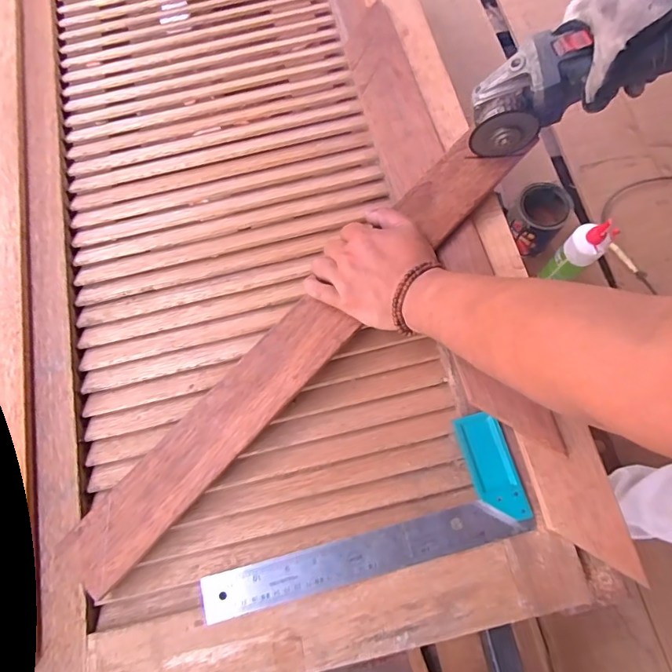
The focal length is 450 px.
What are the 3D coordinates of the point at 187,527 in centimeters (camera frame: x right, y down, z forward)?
(-14.3, 18.4, 43.6)

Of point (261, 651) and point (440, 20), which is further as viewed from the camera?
point (440, 20)

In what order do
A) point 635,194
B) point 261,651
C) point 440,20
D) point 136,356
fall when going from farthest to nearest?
point 440,20 > point 635,194 > point 136,356 > point 261,651

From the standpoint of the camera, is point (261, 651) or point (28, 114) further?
point (28, 114)

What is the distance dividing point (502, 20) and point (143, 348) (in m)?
1.36

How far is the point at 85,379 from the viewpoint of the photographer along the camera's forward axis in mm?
477

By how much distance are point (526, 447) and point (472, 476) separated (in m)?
0.06

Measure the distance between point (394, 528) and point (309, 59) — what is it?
1.924 ft

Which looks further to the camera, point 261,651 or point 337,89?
point 337,89

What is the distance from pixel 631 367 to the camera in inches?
7.53

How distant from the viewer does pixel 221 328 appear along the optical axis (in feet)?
1.62

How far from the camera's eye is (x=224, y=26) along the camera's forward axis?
2.029 ft

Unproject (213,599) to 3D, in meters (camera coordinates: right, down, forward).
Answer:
(-0.109, 0.234, 0.401)

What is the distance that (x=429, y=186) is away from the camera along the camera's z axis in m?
0.48

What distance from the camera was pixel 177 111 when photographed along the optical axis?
1.891 feet

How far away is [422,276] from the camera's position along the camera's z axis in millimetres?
402

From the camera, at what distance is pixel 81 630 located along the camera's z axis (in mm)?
398

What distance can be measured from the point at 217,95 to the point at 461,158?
32.6cm

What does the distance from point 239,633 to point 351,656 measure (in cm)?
9.9

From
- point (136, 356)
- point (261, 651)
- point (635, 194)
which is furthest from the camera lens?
point (635, 194)

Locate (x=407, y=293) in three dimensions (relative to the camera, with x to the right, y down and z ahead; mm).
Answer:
(64, -38, 405)

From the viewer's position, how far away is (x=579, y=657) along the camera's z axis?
81.0 cm

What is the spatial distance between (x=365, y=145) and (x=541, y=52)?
0.21 metres
